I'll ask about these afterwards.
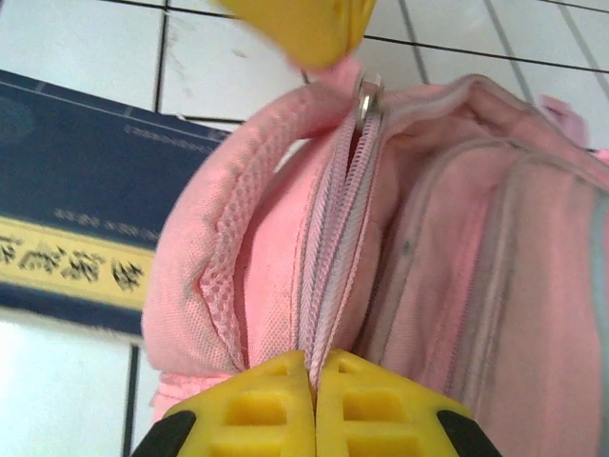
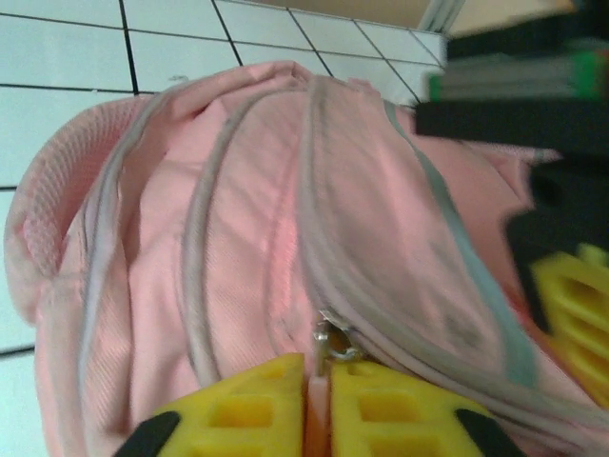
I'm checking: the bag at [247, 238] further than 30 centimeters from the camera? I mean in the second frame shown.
No.
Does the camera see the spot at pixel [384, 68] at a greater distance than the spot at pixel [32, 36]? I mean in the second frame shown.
Yes.
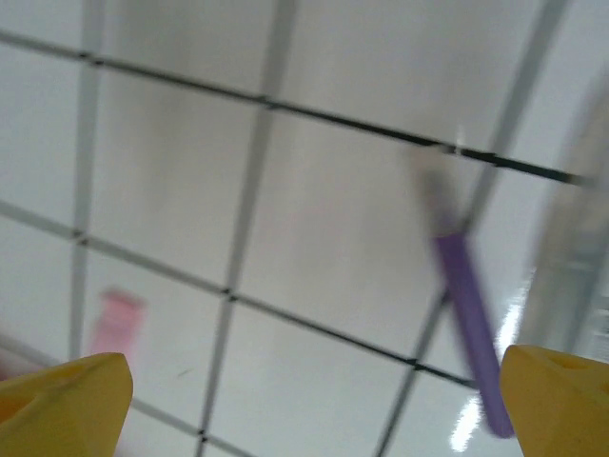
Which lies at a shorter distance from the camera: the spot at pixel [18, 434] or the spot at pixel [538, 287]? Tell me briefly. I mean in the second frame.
It's the spot at pixel [538, 287].
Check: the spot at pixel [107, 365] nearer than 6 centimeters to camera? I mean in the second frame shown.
No.
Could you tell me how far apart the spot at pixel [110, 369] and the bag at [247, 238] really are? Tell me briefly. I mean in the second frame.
About 5.6 centimeters, straight-line.
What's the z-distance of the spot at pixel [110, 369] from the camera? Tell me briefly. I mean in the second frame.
It's roughly 10.5 centimeters from the lens.
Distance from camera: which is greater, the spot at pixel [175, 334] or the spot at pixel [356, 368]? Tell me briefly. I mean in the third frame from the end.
The spot at pixel [175, 334], by depth.
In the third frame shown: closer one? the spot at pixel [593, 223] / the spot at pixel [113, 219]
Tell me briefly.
Closer: the spot at pixel [593, 223]
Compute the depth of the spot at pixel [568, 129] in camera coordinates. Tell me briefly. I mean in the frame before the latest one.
Around 6.0 centimeters.
